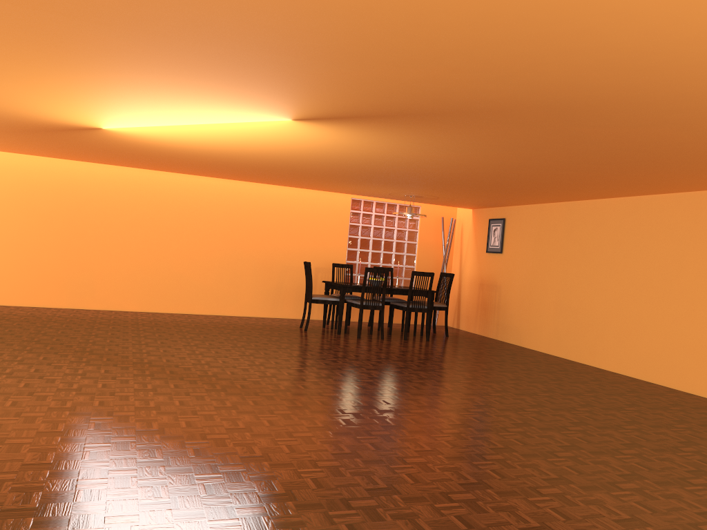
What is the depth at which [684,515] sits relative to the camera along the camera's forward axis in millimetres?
2422

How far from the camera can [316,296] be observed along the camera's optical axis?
23.3 feet

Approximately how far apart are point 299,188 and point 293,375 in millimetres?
3713

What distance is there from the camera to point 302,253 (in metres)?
8.27

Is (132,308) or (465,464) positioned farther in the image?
(132,308)

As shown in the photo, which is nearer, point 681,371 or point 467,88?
point 467,88

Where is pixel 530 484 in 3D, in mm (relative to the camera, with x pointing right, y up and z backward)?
(760, -940, -2626)

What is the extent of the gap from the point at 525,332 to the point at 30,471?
5.98 metres

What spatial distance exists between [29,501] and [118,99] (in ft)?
7.78

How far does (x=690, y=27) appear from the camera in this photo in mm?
1921

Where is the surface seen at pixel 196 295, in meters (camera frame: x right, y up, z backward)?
(-2.00, -0.39, -7.80)

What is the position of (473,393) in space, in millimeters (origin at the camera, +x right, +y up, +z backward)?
(864, -924, -4416)

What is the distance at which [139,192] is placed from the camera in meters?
7.51

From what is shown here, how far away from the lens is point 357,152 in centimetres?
473

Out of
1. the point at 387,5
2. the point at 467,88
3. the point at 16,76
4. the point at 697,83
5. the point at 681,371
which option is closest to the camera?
the point at 387,5

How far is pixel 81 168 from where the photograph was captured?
7279mm

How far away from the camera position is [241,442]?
2.85 metres

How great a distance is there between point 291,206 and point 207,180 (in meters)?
1.14

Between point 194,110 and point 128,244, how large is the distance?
13.9 ft

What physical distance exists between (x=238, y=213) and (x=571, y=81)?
5.90 metres

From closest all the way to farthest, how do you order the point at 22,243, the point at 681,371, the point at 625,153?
the point at 625,153, the point at 681,371, the point at 22,243

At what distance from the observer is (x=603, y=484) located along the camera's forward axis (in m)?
2.71

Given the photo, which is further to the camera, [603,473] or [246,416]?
[246,416]
